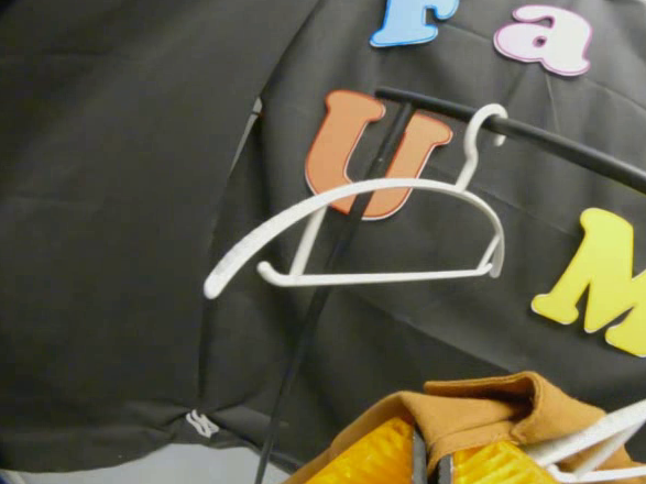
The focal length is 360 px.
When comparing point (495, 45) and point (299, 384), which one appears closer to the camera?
point (495, 45)

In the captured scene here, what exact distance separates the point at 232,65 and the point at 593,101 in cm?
74.2

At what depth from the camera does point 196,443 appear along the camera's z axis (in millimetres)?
948

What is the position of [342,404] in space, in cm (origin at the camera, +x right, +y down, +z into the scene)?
(2.3, 45.1, 78.2)

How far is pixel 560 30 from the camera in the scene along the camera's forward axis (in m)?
0.488

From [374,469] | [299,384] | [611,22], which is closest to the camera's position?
[374,469]

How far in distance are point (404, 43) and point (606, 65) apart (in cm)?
44.7

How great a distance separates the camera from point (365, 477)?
0.079m

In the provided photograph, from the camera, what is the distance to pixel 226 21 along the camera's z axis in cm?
58.1

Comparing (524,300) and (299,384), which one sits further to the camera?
(299,384)

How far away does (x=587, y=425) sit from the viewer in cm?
8.9

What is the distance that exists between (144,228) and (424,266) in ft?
1.981

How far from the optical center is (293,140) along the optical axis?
0.761 m

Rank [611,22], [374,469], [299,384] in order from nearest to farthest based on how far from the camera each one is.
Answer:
[374,469] → [611,22] → [299,384]

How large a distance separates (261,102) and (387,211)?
436 mm

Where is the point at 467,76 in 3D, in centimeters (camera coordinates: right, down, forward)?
(27.0, -39.9, 60.6)

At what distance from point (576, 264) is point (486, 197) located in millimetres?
227

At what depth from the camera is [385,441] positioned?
0.101m

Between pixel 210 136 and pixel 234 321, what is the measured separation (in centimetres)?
50.4

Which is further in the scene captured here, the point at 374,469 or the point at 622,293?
the point at 622,293

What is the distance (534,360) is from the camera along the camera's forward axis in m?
0.554

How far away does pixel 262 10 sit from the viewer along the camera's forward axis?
1.979ft

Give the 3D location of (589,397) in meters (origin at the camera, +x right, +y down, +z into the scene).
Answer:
(0.516, 0.375, 0.491)
